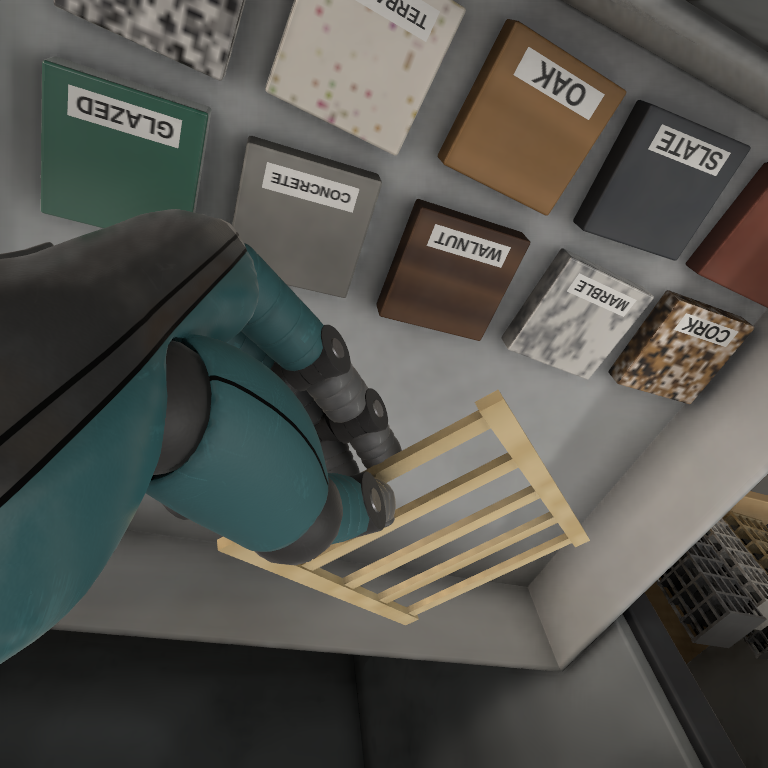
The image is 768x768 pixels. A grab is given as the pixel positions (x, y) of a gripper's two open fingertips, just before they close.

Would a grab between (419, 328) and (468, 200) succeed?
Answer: Yes

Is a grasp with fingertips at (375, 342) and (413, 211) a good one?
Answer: No

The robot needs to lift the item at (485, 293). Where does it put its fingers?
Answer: [[378, 250], [512, 288]]

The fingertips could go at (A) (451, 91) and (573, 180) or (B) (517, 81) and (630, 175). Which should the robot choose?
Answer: A

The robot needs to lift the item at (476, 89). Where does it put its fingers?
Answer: [[453, 82], [589, 159]]

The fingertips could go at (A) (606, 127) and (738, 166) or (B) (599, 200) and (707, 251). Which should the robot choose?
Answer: A

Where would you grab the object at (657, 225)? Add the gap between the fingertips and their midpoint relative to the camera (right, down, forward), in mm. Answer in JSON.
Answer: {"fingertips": [[631, 256], [729, 118]], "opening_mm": 86, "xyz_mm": [172, -113, 331]}

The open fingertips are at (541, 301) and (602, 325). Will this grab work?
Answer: No

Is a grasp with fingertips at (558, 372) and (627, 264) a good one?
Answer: Yes

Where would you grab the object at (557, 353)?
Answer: [[546, 369], [613, 254]]

